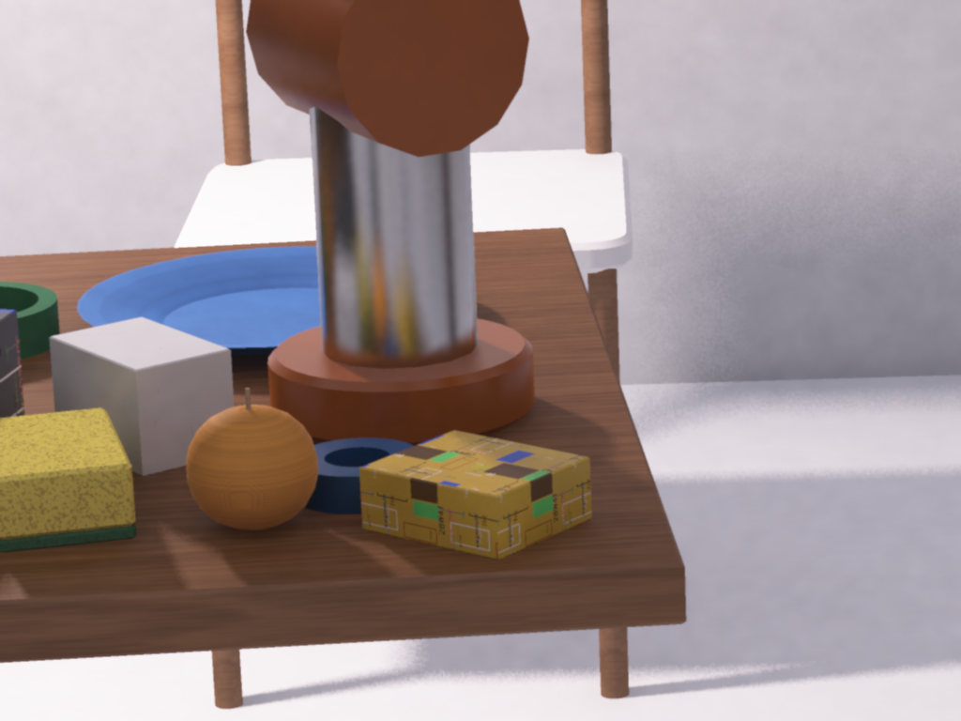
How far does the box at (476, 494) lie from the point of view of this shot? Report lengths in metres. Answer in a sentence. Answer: The depth is 1.57 meters.
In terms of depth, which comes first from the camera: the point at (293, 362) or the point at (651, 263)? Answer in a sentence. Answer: The point at (293, 362) is in front.
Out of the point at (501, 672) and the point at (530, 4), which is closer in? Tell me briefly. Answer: The point at (501, 672), it seems.
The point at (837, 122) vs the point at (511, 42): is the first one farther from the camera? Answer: yes
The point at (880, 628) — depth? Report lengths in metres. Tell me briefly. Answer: Around 3.53 meters.
